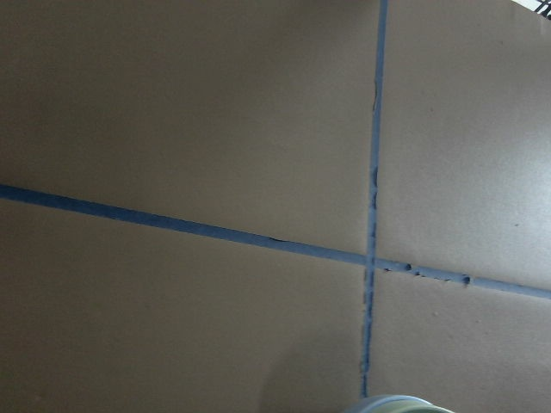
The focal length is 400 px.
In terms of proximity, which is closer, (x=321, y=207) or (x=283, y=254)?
(x=283, y=254)

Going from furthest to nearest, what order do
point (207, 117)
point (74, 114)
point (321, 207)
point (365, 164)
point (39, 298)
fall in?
point (365, 164) > point (321, 207) > point (207, 117) > point (74, 114) > point (39, 298)

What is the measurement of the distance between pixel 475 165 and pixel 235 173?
0.292 metres

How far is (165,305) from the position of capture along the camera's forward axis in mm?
315

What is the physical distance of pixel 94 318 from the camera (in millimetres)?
295

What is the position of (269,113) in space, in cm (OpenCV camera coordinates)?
(-0.7, -9.1, 37.9)

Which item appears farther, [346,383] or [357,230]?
[357,230]

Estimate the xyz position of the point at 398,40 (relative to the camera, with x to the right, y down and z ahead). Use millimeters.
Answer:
(140, -193, 458)

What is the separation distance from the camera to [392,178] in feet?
1.374

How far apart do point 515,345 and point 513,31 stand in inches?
16.07

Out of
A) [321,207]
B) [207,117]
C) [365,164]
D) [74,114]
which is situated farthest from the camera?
[365,164]

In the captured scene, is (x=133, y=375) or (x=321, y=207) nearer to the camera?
(x=133, y=375)

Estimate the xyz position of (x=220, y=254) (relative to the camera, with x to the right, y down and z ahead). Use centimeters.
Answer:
(-4.7, 3.8, 33.8)

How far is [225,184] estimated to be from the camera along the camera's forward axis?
13.81 inches

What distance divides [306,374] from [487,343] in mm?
215

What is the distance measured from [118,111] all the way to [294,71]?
17.3 cm

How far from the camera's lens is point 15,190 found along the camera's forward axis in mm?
291

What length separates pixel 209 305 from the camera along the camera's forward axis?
32.7cm

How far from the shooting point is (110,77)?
0.331m

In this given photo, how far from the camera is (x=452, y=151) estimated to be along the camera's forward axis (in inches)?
18.01

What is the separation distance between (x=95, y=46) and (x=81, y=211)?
0.139 meters

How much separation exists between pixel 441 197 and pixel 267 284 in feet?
0.733

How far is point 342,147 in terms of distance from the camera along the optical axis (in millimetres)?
403
